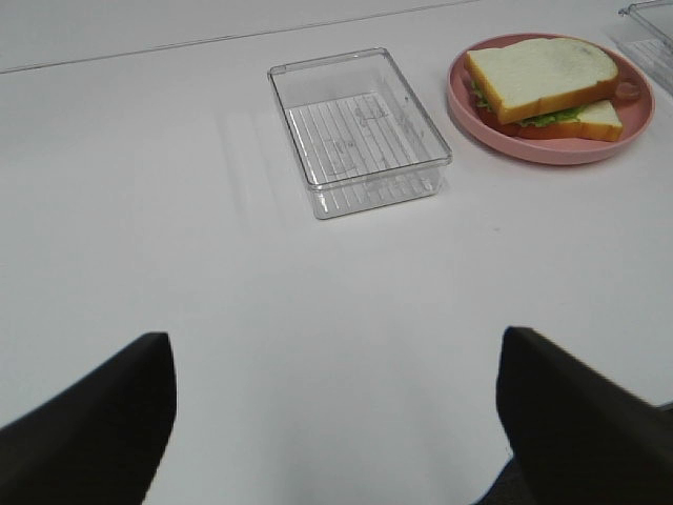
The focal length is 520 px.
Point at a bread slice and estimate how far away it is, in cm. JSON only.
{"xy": [529, 78], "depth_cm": 52.3}
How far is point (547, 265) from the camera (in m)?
0.436
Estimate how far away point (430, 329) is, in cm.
39.8
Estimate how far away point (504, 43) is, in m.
0.612
